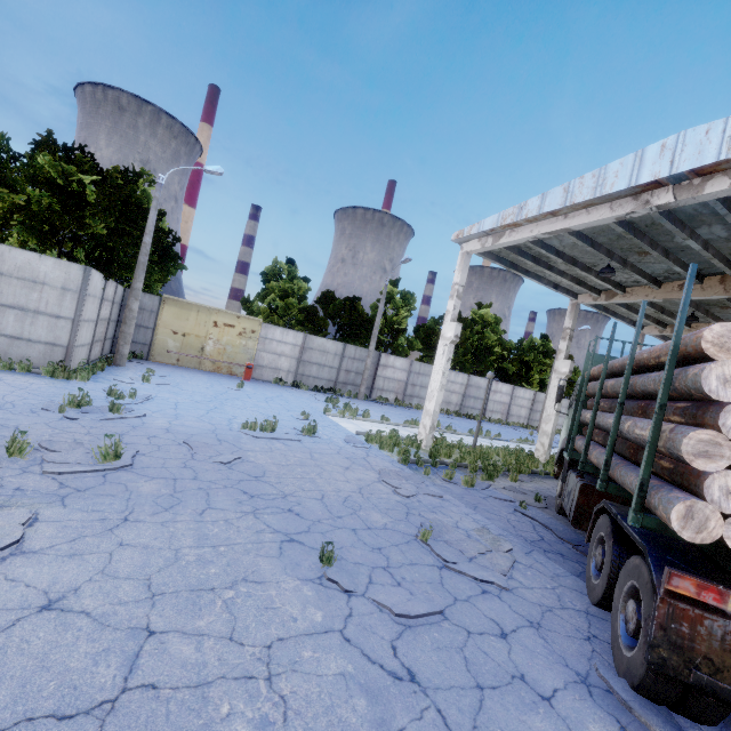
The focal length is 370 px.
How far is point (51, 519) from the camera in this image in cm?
433

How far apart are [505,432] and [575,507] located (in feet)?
71.4

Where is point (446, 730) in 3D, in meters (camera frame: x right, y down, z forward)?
(0.62, 2.82, 2.83)

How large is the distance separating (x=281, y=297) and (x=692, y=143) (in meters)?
28.8

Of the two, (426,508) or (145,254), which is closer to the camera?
(426,508)

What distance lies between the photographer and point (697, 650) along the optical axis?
3.15 m

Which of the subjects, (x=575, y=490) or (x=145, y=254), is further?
(x=145, y=254)

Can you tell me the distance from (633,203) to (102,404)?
564 inches

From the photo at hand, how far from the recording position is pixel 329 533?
217 inches

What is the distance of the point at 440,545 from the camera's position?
596cm

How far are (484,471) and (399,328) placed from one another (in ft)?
69.9

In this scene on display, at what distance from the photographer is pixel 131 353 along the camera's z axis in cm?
1955

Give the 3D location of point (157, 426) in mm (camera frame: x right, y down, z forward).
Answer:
(-5075, 1488, 8898)

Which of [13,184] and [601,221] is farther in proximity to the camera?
[13,184]

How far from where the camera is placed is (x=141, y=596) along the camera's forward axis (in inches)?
136

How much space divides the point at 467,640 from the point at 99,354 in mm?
19782

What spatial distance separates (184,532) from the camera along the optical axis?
184 inches

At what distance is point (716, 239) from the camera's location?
35.0 ft

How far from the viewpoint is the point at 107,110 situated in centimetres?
7169

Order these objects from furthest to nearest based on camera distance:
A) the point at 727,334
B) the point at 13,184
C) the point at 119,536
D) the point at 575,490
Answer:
the point at 13,184, the point at 575,490, the point at 119,536, the point at 727,334

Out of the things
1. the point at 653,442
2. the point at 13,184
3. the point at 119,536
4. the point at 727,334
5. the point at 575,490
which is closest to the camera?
the point at 727,334

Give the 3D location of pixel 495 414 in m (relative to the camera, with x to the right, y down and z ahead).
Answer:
(12.10, 4.53, 34.12)

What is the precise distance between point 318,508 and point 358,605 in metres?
2.40
